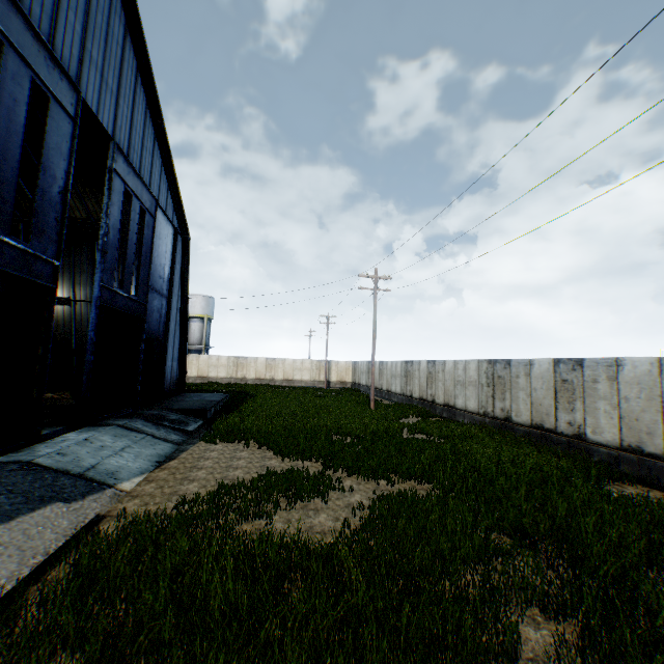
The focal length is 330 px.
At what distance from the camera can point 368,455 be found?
35.5ft

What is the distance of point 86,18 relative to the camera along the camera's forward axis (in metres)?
10.6

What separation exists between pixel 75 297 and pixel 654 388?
2974cm

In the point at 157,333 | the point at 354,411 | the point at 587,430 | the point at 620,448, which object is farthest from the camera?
the point at 354,411

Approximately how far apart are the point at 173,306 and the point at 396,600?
21144 mm

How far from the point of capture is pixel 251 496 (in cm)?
741

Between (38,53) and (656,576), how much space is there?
16.7m

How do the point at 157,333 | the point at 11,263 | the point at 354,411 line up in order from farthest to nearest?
1. the point at 354,411
2. the point at 157,333
3. the point at 11,263

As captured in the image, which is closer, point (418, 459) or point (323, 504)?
point (323, 504)

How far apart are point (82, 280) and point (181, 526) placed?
2249 cm

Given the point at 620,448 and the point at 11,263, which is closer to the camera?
the point at 11,263

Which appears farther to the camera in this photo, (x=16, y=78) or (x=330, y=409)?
(x=330, y=409)

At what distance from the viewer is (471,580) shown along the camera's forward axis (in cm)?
504

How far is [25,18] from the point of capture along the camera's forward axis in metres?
8.01

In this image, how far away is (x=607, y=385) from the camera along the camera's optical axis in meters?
11.0

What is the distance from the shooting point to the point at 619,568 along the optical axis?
499 centimetres

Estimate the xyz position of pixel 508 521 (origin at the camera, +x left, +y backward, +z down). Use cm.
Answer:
(-352, -661, 377)

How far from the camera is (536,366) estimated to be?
14.0 m

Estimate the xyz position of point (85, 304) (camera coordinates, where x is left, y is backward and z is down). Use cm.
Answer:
(1666, -2245, -186)

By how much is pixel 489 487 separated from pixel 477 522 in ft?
9.11

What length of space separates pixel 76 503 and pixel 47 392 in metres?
19.0

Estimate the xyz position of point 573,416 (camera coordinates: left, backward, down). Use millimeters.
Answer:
(-8855, -12188, 3104)

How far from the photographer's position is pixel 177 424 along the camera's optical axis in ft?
46.4
